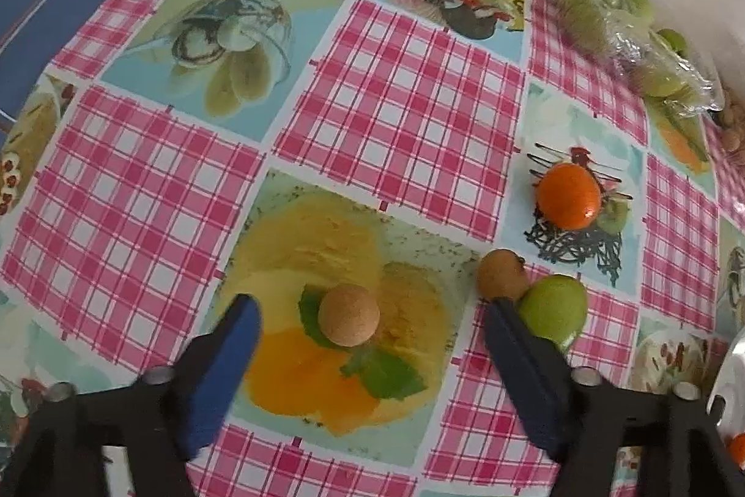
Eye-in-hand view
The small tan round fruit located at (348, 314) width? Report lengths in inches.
Approximately 1.0 in.
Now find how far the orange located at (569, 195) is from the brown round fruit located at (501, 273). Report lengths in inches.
About 2.3 in, straight-line.
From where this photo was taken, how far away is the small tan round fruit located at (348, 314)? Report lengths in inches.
It's about 5.7 in away.
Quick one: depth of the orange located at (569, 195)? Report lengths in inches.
Approximately 6.9 in.
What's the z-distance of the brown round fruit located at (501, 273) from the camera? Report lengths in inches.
About 6.4 in.
